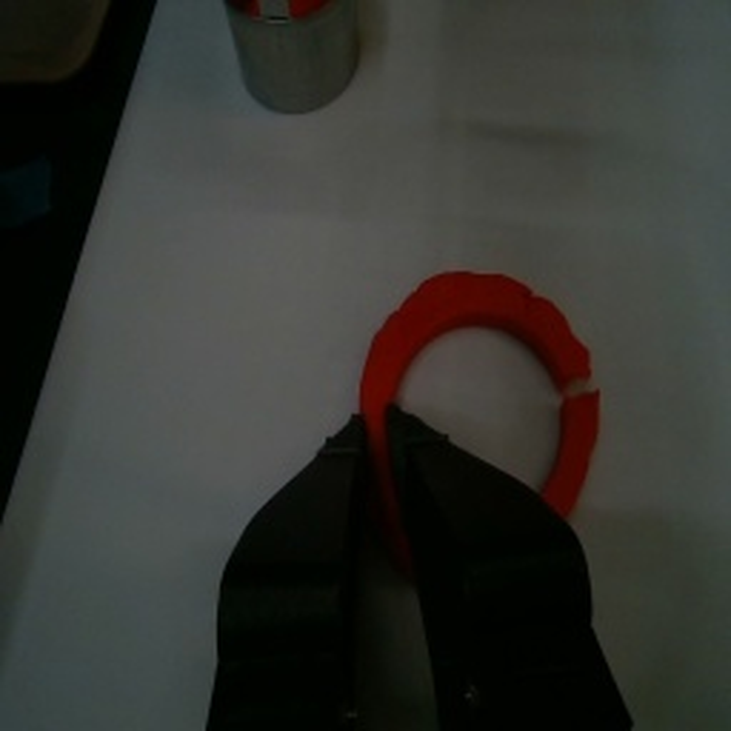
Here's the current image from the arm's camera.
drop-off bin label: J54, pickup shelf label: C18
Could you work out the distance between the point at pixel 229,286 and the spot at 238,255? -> About 1.0cm apart.
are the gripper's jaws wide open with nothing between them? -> no, they're holding something
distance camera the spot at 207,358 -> It's roughly 15.1cm from the lens.
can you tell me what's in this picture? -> a dark gripper is pinching a cracked red ring over a white surface, with a grey cylindrical container with something red at its top near the top edge.
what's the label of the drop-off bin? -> J54
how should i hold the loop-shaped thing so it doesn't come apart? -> gently, away from the crack
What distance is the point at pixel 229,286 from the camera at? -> Around 15.8cm.
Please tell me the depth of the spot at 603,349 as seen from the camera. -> About 14.9cm from the camera.
